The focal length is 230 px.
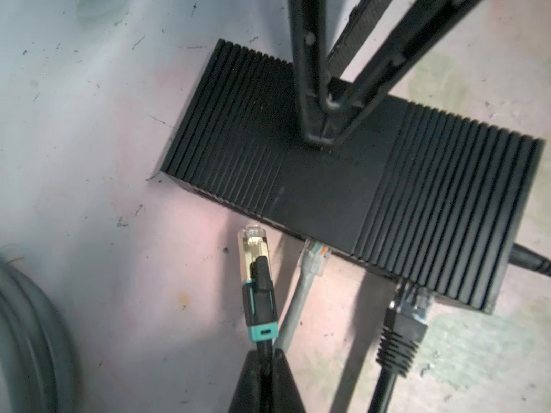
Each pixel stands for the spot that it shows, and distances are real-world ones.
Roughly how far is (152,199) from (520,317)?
0.19m

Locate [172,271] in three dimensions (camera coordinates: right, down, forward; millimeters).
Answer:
(-56, 33, 120)

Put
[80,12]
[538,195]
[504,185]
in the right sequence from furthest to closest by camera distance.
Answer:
1. [80,12]
2. [538,195]
3. [504,185]

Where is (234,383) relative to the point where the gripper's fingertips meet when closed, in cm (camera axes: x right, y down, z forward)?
(-1.5, 2.4, 1.8)

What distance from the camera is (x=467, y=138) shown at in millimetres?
105

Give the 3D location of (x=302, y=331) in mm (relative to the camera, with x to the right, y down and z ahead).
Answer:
(13, 58, 111)

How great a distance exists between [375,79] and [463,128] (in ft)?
0.19

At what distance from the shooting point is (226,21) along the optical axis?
149 millimetres

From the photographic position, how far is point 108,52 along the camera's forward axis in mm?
150

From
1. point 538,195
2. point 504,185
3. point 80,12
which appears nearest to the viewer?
point 504,185

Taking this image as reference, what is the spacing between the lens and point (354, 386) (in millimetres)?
106

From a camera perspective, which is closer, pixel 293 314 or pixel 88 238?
pixel 293 314

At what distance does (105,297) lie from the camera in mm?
120

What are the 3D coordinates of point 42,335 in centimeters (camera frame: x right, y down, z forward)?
(-12.6, 6.5, 11.4)

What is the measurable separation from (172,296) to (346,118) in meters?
0.12

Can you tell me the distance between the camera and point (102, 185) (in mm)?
133

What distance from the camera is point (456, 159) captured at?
103 mm

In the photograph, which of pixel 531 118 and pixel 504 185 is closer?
pixel 504 185

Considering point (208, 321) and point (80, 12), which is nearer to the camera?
point (208, 321)

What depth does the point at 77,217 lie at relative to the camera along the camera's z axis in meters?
0.13

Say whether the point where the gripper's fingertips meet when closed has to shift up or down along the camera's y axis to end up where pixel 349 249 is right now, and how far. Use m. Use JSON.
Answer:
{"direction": "up", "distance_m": 0.040}

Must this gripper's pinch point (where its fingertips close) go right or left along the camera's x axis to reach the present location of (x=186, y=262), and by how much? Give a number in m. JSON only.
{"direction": "left", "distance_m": 0.043}

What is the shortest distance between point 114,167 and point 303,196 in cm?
11.4

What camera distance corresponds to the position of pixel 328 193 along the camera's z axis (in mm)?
103

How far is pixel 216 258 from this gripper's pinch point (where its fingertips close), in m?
0.05

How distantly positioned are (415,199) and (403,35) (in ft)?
0.19

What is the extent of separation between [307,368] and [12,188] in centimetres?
19.9
